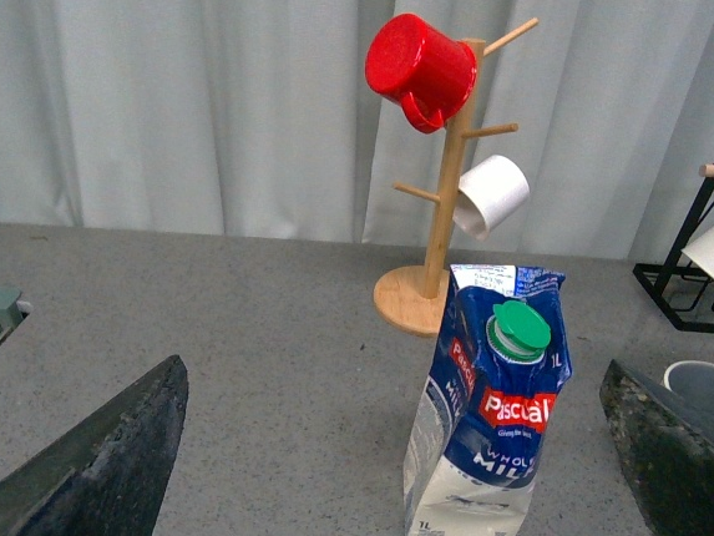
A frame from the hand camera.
> Could you figure out which of the surface at (x=705, y=228) and the surface at (x=593, y=527) is farther away? Tell me briefly.
Probably the surface at (x=705, y=228).
> How much extra distance from the camera does the surface at (x=393, y=244) have compared with the surface at (x=324, y=476) (inches)? Tell me briefly.
12.8 in behind.
> How far away from the viewer does the surface at (x=153, y=325) sit (inches)? Answer in a sentence.
It's about 20.8 in away.
> From this vantage point, how far off is the surface at (x=86, y=492) (inches)? Tell me briefly.
Looks like 2.5 in.
> Please report the distance between the lens and the surface at (x=669, y=136). (Unit: inches) Tell me briefly.
Around 24.9 in.
> From the surface at (x=669, y=136), how far is the surface at (x=393, y=244) (inches)? Answer in a sentence.
I get 14.7 in.
